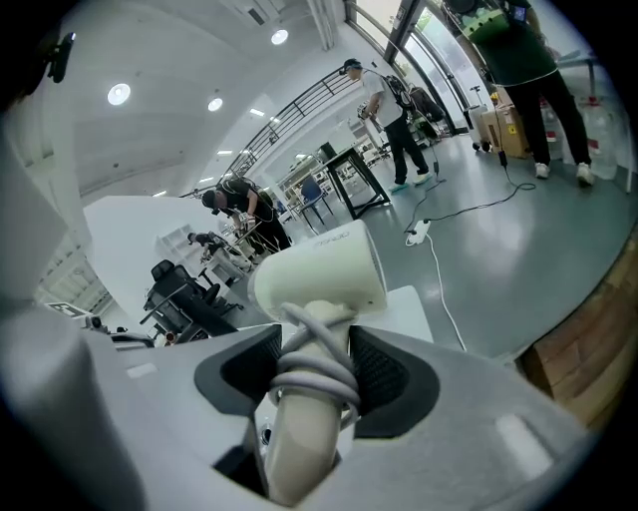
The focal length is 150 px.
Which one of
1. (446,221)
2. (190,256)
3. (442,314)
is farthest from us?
(190,256)

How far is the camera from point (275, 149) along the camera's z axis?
4.841 m

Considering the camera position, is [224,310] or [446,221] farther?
[224,310]

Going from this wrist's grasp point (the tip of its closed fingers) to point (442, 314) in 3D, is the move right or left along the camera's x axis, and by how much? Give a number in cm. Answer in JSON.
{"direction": "right", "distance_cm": 49.2}

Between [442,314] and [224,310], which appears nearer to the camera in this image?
[442,314]

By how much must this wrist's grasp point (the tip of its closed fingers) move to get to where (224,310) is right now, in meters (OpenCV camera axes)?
(-1.213, 0.730, 1.640)

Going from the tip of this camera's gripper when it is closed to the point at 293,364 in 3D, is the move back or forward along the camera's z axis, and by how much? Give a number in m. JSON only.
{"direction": "back", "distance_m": 0.028}

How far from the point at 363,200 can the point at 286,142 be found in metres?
4.373

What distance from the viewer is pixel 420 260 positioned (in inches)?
28.71

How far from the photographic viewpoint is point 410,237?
0.903 meters

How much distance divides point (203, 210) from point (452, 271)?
5175 mm

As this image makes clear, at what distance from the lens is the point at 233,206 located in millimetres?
1623

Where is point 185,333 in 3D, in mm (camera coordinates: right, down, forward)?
(-209, 131, 178)

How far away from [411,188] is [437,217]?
834mm

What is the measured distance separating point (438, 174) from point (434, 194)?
516 mm

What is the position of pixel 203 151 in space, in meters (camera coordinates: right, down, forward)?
(-4.969, -4.460, 4.955)

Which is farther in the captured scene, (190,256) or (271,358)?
(190,256)

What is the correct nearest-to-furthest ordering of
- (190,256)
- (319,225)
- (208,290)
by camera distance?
(208,290), (319,225), (190,256)

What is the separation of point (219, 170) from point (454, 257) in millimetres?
8621

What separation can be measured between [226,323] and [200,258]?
3643 mm

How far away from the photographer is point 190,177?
227.70 inches

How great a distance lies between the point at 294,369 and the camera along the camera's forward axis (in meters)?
0.078

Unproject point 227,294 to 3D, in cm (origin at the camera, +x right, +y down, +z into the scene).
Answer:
(-177.5, 85.8, 269.8)

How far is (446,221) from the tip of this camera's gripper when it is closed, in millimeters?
1133

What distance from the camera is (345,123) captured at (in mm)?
1206

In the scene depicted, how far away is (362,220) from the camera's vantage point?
64.62 inches

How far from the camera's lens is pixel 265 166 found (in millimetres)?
5271
